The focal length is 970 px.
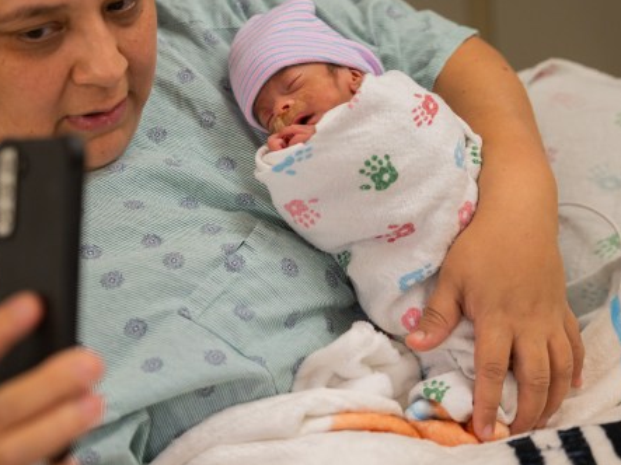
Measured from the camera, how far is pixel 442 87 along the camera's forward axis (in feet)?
3.96

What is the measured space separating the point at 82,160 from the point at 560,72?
3.55 feet

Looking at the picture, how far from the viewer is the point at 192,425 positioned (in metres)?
0.92

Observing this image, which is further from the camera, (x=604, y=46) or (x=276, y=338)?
(x=604, y=46)

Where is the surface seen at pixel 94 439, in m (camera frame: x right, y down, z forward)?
(-0.19, 0.18, 0.86)

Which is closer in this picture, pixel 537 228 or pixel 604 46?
pixel 537 228

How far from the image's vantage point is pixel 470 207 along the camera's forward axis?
104 cm

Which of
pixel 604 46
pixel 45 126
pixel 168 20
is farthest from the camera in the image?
pixel 604 46

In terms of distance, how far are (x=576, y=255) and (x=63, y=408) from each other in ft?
2.81

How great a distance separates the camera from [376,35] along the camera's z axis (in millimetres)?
1220

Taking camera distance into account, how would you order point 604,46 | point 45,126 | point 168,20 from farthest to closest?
point 604,46, point 168,20, point 45,126

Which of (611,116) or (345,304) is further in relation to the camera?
(611,116)

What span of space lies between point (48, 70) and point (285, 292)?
324 mm

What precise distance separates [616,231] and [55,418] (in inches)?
34.6

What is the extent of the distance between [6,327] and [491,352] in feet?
1.86

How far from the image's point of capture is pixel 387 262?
994 millimetres

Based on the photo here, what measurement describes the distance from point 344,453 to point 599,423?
0.23 meters

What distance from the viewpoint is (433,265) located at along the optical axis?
1.00 m

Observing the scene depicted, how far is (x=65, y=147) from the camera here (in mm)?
527

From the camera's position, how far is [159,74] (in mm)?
1136

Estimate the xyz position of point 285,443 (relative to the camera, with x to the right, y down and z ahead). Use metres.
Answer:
(-0.02, 0.19, 0.87)

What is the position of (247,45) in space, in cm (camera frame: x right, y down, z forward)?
(-7, -21, 111)

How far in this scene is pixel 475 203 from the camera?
1048 mm
